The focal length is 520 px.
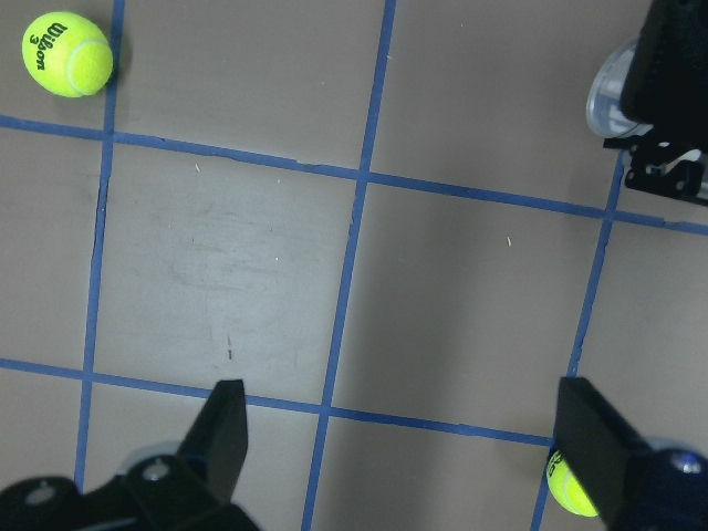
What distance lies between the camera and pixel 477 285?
1.661 ft

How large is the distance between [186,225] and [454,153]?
0.860 ft

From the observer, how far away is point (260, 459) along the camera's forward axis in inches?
20.91

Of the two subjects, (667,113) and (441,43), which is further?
(441,43)

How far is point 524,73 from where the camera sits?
475 mm

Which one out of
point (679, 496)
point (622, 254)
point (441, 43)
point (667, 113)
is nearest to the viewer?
point (679, 496)

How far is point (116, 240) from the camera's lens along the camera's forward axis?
494mm

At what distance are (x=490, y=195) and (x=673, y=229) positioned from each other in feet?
0.598

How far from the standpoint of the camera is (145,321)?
50.6 centimetres

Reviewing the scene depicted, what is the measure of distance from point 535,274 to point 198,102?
0.358m

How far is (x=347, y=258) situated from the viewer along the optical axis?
50.0 cm

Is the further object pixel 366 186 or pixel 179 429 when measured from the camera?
pixel 179 429

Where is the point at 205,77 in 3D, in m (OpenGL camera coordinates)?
(-0.144, 0.170, -0.472)

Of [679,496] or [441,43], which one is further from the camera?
[441,43]

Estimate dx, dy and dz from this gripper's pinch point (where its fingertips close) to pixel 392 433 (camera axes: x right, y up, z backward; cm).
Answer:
(1.8, -13.4, -36.9)

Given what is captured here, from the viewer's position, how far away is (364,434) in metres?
0.528

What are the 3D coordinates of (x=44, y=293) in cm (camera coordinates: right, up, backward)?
(-30.9, -2.9, -50.0)

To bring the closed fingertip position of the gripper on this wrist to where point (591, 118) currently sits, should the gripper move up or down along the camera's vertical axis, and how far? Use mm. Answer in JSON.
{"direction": "up", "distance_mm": 149}

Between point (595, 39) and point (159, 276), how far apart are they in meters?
0.464

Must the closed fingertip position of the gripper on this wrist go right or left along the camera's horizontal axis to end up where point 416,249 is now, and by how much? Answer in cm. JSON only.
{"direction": "right", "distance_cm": 4.0}

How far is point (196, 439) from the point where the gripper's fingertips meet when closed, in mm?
67

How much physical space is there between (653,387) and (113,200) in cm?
56.4

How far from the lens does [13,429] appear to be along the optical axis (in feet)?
1.712

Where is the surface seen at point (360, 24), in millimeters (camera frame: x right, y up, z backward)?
(-3, 216, -467)

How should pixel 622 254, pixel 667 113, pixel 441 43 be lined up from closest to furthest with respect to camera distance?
pixel 667 113, pixel 441 43, pixel 622 254

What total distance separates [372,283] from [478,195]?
132 mm

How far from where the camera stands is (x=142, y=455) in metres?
0.527
